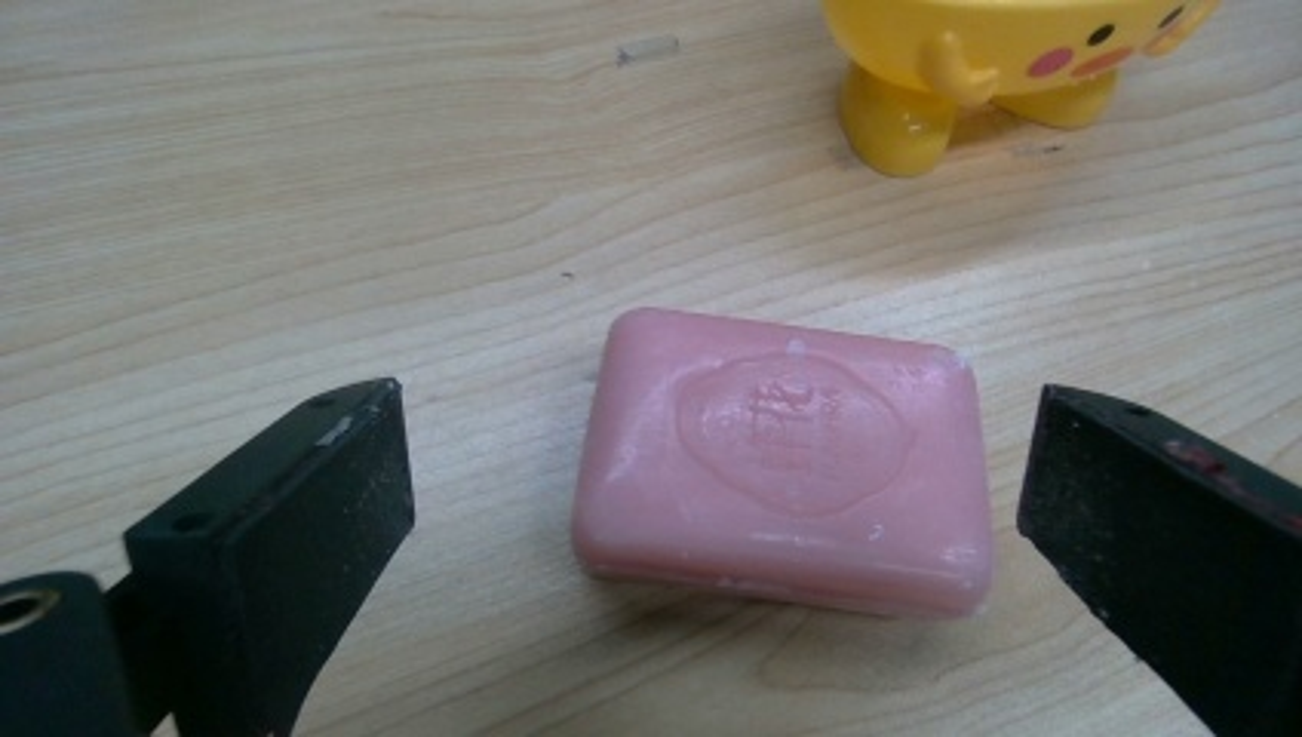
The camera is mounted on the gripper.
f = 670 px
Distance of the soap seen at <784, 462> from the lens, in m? 0.120 meters.
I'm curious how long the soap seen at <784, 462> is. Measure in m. 0.074 meters.
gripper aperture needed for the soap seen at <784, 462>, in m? 0.051 meters.
